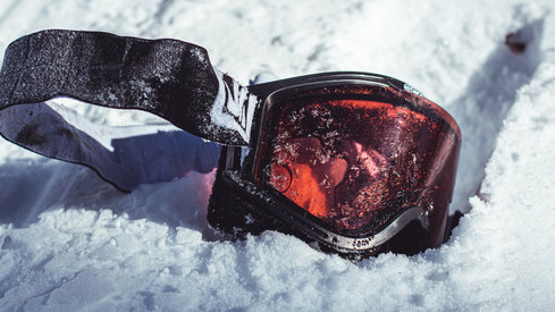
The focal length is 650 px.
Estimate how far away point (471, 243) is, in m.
0.46
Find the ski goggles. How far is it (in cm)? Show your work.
Location: (265, 138)
Edge pixels: (2, 70), (452, 190)
Apparent size = sqrt((452 - 2)^2 + (190 - 70)^2) = 466 px
Real size: about 34.1 cm
Depth = focal length * real size / apparent size = 650 * 34.1 / 466 = 47.6 cm
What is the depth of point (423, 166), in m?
0.49
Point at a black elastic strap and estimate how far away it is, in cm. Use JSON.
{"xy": [112, 86], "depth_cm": 40.9}
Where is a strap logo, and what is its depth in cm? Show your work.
Location: (233, 107)
Edge pixels: (215, 68), (245, 142)
Apparent size = sqrt((245 - 215)^2 + (142 - 68)^2) = 80 px
Real size: about 5.4 cm
Depth = focal length * real size / apparent size = 650 * 5.4 / 80 = 43.9 cm
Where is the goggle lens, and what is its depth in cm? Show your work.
Location: (356, 159)
Edge pixels: (266, 152), (454, 166)
Apparent size = sqrt((454 - 266)^2 + (166 - 152)^2) = 189 px
Real size: about 14.0 cm
Depth = focal length * real size / apparent size = 650 * 14.0 / 189 = 48.1 cm
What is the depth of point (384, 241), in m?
0.47
